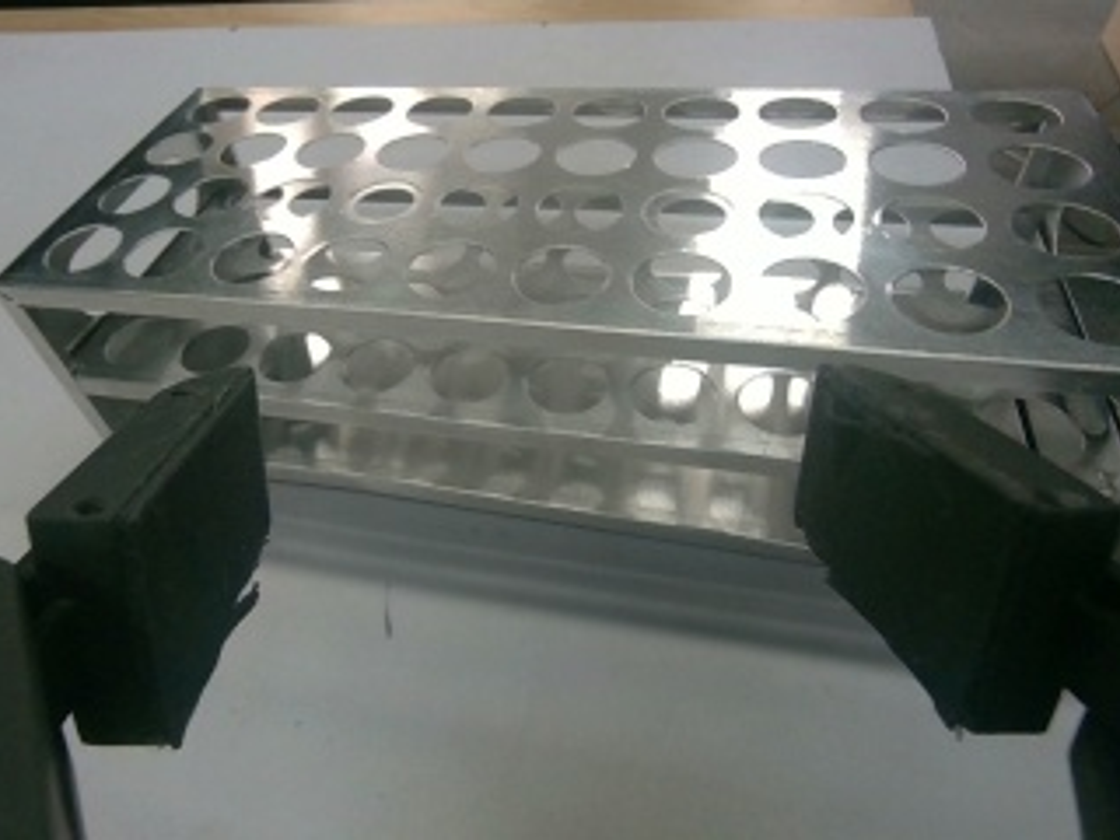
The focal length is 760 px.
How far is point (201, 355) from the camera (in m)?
0.20
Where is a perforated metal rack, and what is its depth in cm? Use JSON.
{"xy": [533, 285], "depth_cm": 15.4}
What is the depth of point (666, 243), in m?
0.16
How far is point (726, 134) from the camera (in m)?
0.18
